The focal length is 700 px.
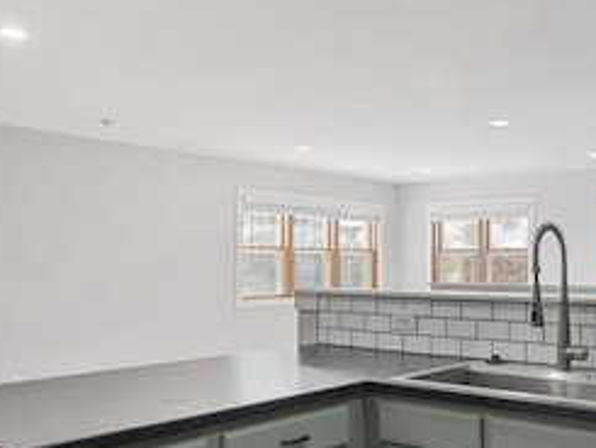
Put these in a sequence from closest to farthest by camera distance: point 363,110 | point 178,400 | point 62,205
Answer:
1. point 178,400
2. point 363,110
3. point 62,205

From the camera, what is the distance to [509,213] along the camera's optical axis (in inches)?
326

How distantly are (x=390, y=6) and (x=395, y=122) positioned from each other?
2451mm

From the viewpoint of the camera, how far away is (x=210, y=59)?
4.12m

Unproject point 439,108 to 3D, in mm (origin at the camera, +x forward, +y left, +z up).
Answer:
(5017, -1037, 829)

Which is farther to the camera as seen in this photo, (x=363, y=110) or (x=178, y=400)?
(x=363, y=110)

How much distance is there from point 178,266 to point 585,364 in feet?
17.3

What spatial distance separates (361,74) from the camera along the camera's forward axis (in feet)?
14.0

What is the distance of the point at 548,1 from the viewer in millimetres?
2941

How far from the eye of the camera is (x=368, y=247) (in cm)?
915

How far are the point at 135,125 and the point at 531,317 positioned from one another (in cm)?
422

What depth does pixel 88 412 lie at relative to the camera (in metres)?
1.95

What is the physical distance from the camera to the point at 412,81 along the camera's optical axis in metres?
4.37

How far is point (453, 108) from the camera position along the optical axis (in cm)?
499

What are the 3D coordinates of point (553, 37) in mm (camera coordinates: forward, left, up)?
(3391, -1284, 937)

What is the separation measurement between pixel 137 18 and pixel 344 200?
5447mm

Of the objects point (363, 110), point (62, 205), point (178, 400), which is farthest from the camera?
point (62, 205)

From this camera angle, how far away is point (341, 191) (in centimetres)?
876

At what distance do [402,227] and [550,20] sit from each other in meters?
6.38

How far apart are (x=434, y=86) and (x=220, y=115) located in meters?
1.77

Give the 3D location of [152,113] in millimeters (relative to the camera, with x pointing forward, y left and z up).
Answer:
(5529, 963, 776)

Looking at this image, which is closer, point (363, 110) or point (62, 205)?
point (363, 110)
